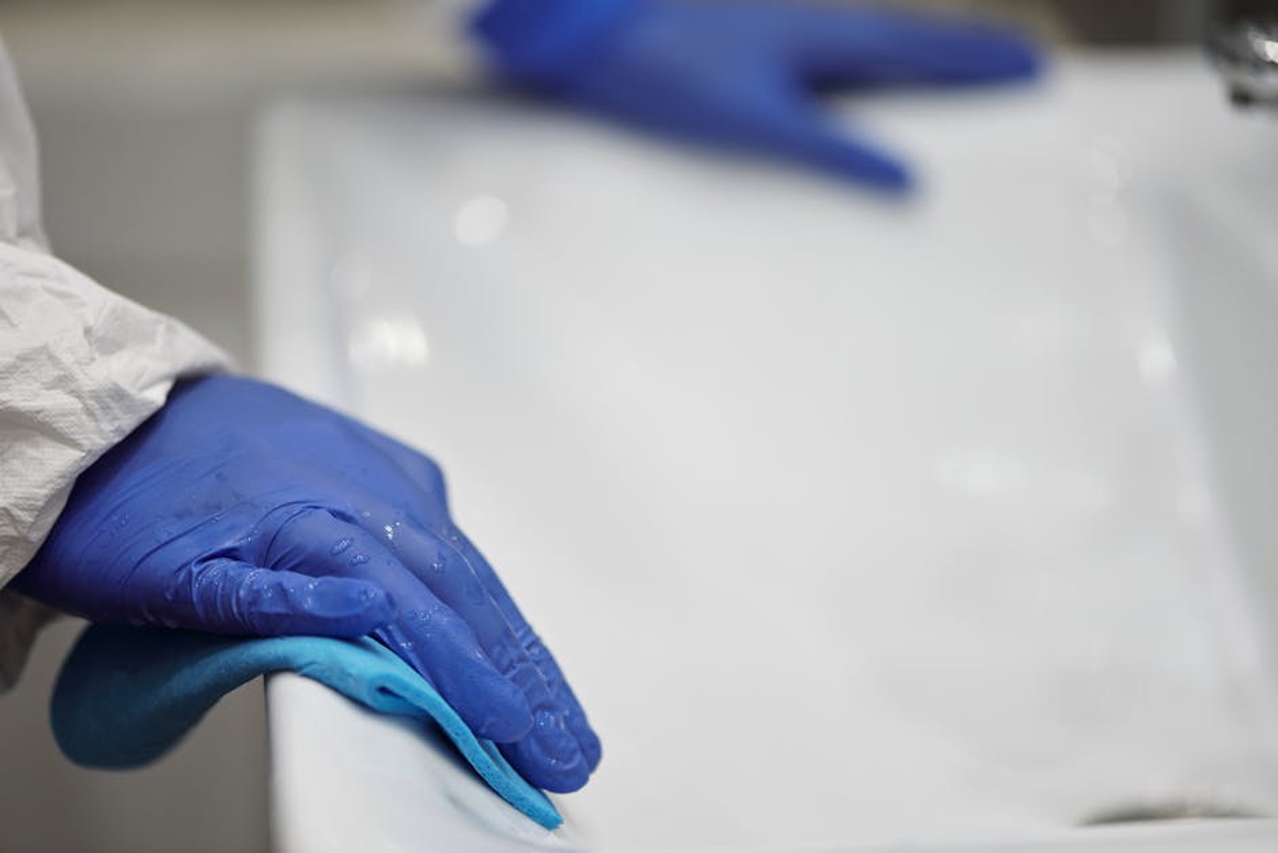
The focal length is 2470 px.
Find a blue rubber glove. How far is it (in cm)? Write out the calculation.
Pixel: (307, 559)
Endpoints: (99, 461), (597, 739)
Apparent span = √((597 - 99)² + (739 - 461)²) = 570 px
Actual span ≈ 16.6 cm
Depth = focal length · actual span / apparent span = 2470 · 16.6 / 570 = 71.9 cm
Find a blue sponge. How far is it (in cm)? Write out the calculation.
Pixel: (201, 670)
Endpoints: (59, 678), (548, 800)
Apparent span = √((548 - 59)² + (800 - 678)²) = 504 px
Actual span ≈ 14.8 cm
Depth = focal length · actual span / apparent span = 2470 · 14.8 / 504 = 72.5 cm
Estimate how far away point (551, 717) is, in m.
0.719
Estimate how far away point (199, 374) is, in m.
0.805
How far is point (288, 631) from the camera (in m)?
0.692
